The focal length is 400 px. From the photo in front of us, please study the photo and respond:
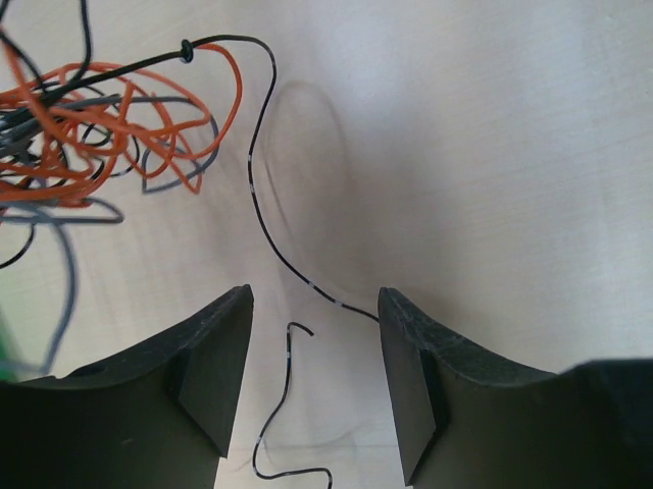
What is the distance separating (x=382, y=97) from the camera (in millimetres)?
151

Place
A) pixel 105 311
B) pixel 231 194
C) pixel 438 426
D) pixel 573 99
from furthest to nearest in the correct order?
pixel 105 311, pixel 231 194, pixel 573 99, pixel 438 426

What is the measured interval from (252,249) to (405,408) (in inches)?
3.99

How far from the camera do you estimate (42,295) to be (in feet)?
0.76

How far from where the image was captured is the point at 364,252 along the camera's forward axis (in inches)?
6.31

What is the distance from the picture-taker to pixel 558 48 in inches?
5.11

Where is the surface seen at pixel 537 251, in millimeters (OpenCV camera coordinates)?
(73, 0, 139)

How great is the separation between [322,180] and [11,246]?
20.1 cm

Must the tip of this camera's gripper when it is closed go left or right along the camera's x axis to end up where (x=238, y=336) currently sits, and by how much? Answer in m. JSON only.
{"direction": "left", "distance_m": 0.024}

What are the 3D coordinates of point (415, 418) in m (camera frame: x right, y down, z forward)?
(0.020, 0.039, 0.092)

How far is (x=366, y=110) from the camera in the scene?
154 millimetres

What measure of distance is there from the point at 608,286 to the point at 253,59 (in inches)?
6.30

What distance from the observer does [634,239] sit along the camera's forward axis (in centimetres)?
12.9

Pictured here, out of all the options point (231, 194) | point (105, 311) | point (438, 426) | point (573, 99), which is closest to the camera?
point (438, 426)

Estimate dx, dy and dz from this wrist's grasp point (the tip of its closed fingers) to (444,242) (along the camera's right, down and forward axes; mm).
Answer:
(49, -19, 0)

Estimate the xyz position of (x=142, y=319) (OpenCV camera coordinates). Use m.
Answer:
(-0.097, 0.036, 0.206)

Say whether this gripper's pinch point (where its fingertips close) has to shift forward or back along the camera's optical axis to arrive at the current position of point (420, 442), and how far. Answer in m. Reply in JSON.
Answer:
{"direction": "back", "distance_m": 0.063}

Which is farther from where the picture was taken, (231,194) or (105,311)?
(105,311)

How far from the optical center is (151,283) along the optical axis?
20.1 cm

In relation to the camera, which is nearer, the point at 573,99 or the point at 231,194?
the point at 573,99

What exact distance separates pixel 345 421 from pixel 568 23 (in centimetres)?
17.0

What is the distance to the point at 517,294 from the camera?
143 mm

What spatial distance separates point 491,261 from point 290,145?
9.2 cm

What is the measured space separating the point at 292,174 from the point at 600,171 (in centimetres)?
11.1

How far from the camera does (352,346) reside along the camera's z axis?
0.548ft

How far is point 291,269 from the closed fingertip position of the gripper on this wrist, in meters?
0.03
